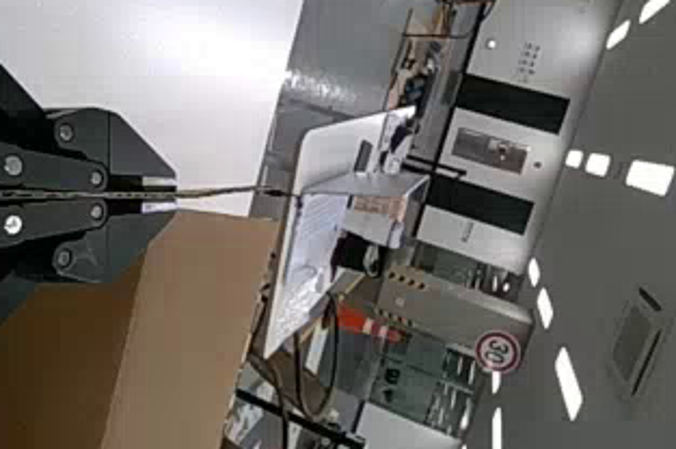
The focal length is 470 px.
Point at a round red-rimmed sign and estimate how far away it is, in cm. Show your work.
Location: (497, 348)
Opposite edges: (476, 351), (519, 351)
Size in the image = 519 - 476 = 43 px
True size ≈ 43.1 cm
Distance = focal length × true size / size in the image = 470 × 43.1 / 43 = 471.1 cm
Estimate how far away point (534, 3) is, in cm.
994.4
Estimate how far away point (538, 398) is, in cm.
609.7
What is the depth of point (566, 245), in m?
7.496
